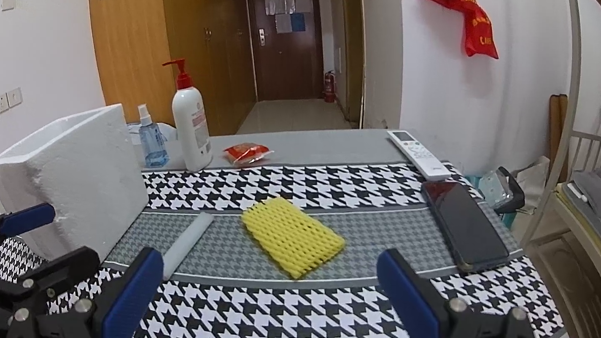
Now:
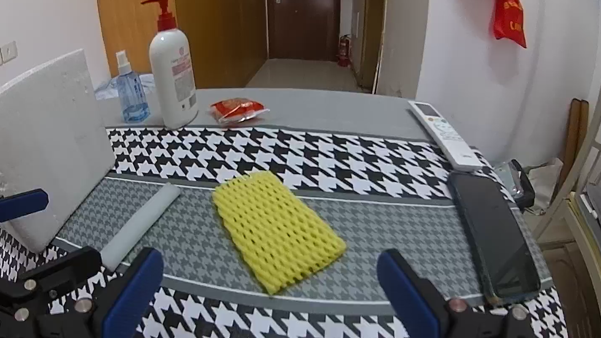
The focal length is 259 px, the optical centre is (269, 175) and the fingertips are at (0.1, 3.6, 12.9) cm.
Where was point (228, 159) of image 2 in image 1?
[246, 192]
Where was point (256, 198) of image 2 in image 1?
[275, 215]
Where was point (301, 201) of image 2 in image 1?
[309, 216]
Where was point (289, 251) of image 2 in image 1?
[304, 247]
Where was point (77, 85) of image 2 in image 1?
[120, 135]
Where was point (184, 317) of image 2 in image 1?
[233, 303]
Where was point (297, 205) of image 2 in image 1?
[306, 218]
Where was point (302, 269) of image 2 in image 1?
[315, 259]
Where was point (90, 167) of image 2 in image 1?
[131, 204]
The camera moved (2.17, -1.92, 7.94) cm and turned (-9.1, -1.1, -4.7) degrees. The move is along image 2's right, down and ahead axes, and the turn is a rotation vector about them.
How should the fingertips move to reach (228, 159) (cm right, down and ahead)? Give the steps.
Same point in image 1: (246, 192)
Lens distortion: small
With the camera's turn undone = (246, 192) rotated by (9.1, 1.1, 4.7) degrees = (251, 149)
Shift in x = 251 - 228 = 23 px
Pixels from centre = 251 - 269 = -18 px
Depth = (focal length × move right - pixels from centre × move ahead) / shift = (259 × 2.17 - (-18) × 7.94) / 23 = (562.03 - (-142.92)) / 23 = 704.95 / 23 = 30.7 cm
Right of the camera = (x - centre x) × depth / focal length = (228 - 269) × 30.7 / 259 = -4.9 cm
Down from the camera = (y - centre y) × depth / focal length = (159 - 175) × 30.7 / 259 = -1.9 cm
Offset = (right, down, depth) - fingertips = (-4.9, -1.9, 30.7) - (0.1, 3.6, 12.9) = (-5.0, -5.5, 17.8) cm
Between the fingers? no
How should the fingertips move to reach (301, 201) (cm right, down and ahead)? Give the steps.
Same point in image 1: (309, 216)
Lens distortion: small
With the camera's turn undone = (309, 216) rotated by (9.1, 1.1, 4.7) degrees = (312, 178)
Shift in y = 178 - 201 = -23 px
Pixels from centre = 178 - 175 = 3 px
Depth = (focal length × move down - pixels from centre × move ahead) / shift = (259 × (-1.92) - 3 × 7.94) / (-23) = (-497.28 - 23.82) / (-23) = -521.1 / (-23) = 22.7 cm
Right of the camera = (x - centre x) × depth / focal length = (301 - 269) × 22.7 / 259 = 2.8 cm
Down from the camera = (y - centre y) × depth / focal length = (201 - 175) × 22.7 / 259 = 2.3 cm
Offset = (right, down, depth) - fingertips = (2.8, 2.3, 22.7) - (0.1, 3.6, 12.9) = (2.7, -1.3, 9.8) cm
Between the fingers? no
